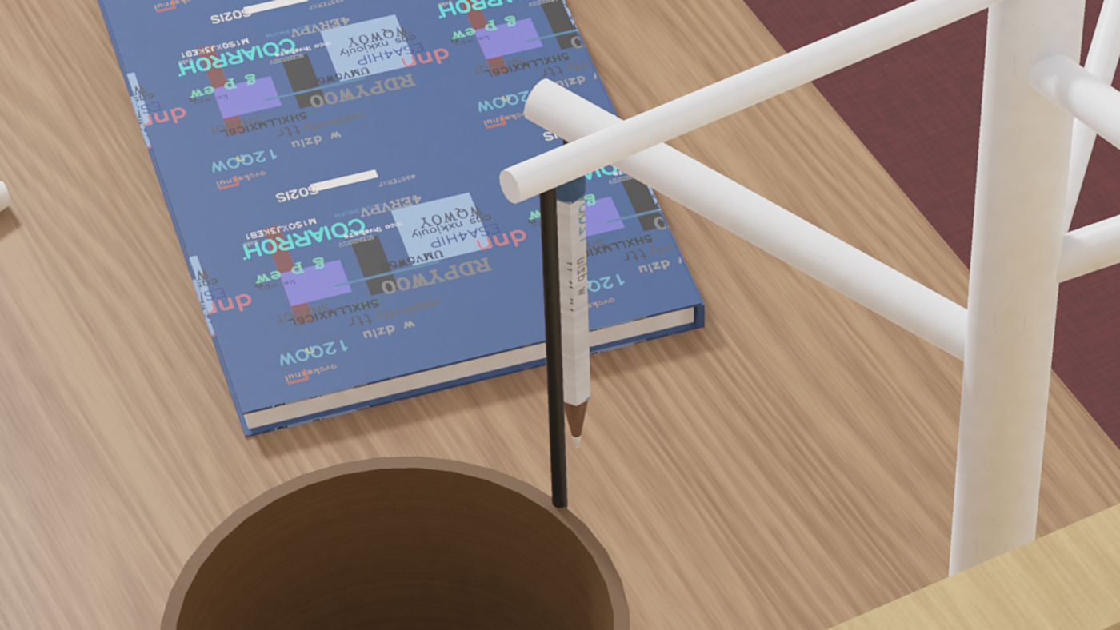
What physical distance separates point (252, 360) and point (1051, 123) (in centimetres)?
34.1

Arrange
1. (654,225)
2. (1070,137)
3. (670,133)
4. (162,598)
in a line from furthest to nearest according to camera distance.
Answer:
(654,225) > (162,598) > (1070,137) > (670,133)

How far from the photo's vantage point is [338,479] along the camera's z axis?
77.7 centimetres

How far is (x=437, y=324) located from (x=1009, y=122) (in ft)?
1.05

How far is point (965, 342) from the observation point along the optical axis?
83.7cm

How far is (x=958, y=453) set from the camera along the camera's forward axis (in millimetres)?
858

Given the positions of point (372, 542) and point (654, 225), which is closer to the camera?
point (372, 542)

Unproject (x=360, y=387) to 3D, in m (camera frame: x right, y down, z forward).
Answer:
(-0.053, 0.019, 1.060)

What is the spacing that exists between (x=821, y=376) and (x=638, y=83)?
0.413 ft

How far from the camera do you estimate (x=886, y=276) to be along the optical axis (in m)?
0.85

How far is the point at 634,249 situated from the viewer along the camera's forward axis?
108.9 centimetres

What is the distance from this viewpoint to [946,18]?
0.74 metres

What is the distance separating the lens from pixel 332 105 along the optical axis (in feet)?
3.71

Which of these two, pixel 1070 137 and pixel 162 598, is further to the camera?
pixel 162 598

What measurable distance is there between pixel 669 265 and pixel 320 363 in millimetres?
100

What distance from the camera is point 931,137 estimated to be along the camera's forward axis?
97.72 inches

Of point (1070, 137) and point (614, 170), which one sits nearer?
point (1070, 137)

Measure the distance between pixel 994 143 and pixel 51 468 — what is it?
35.5 cm

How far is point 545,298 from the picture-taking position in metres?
0.73

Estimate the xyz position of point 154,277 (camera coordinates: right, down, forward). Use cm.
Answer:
(-11.2, -1.1, 110.0)

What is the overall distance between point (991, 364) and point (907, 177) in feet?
5.38

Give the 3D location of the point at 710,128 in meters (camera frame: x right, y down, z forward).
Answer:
(0.043, -0.053, 1.135)

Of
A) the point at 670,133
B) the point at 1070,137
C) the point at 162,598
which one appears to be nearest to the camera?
the point at 670,133
